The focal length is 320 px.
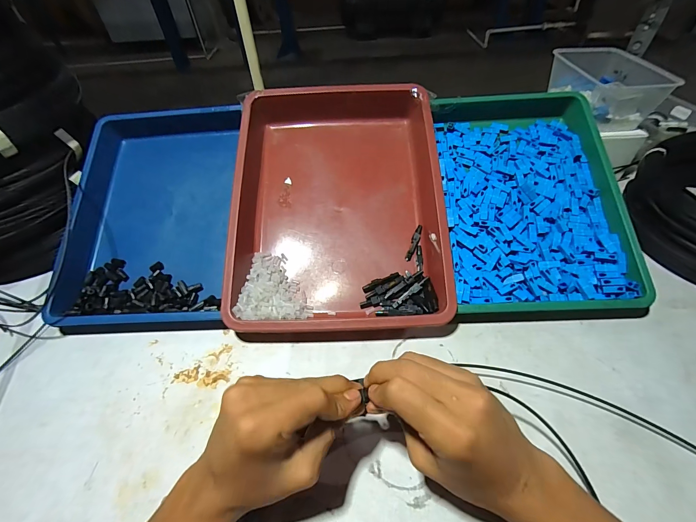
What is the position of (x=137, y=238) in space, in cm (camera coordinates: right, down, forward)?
(-29.8, -3.2, 45.4)

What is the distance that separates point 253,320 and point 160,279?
0.520 ft

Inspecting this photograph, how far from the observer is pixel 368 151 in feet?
1.588

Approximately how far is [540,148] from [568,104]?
8.4cm

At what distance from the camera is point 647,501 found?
265 millimetres

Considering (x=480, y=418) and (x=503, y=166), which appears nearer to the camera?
(x=480, y=418)

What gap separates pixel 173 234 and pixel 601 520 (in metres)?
0.518

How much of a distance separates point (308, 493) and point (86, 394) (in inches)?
10.70

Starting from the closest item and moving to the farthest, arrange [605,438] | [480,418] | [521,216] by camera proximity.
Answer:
[480,418] < [605,438] < [521,216]

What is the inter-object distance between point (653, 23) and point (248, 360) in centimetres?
179.9

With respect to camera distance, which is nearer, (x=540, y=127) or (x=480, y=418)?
(x=480, y=418)

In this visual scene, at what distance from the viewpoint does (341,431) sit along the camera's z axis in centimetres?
31.3

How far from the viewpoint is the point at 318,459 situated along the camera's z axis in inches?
8.40

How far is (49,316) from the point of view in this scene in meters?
0.384

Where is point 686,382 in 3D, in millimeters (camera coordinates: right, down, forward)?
(345, 124, 326)

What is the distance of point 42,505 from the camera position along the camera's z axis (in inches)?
11.09

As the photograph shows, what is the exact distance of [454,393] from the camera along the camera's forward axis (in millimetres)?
199

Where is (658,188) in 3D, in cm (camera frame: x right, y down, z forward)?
(40.6, -9.4, 41.8)

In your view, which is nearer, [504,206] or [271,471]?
[271,471]

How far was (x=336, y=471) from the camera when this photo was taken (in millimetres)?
289

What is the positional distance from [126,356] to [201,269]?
0.436ft

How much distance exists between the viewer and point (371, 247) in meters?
0.437

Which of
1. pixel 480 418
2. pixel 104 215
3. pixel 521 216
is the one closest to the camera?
pixel 480 418
